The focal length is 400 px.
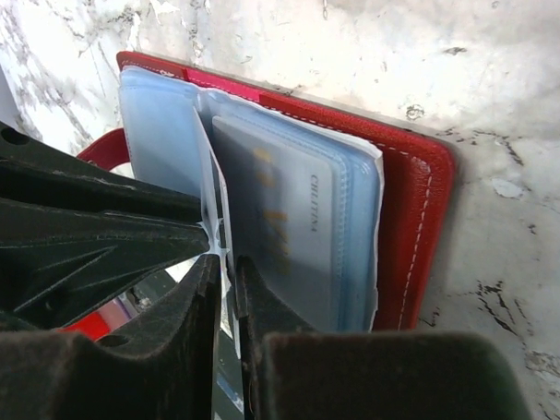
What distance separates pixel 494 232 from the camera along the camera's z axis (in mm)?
86

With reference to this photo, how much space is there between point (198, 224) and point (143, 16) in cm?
8.8

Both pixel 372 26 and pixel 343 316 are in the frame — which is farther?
pixel 343 316

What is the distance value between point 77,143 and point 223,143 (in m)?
0.262

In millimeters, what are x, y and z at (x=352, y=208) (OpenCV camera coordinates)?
(17, 0, 99)

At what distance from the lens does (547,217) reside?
0.077 meters

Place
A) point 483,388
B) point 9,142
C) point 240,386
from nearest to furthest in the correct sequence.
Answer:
point 483,388
point 9,142
point 240,386

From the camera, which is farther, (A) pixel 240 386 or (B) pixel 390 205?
(A) pixel 240 386

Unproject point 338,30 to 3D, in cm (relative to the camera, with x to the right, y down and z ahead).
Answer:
(1.3, -4.1, 9.4)

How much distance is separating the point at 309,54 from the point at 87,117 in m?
0.232

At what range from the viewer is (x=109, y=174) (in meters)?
0.156

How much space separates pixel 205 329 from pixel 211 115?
2.83 inches

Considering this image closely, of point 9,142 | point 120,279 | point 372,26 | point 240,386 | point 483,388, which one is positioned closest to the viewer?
point 483,388

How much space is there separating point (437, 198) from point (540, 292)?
2.7 centimetres

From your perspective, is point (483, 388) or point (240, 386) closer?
point (483, 388)

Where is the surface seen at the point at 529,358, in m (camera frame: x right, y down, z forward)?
(0.054, 0.033, 0.092)

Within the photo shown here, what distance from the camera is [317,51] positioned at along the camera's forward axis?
0.100m

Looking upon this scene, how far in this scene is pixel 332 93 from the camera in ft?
0.336

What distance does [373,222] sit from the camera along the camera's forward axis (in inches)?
3.85

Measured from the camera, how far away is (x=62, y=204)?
0.151 m

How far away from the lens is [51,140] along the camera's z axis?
430 mm

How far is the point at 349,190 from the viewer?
9.7cm

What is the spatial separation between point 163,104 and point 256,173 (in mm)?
60
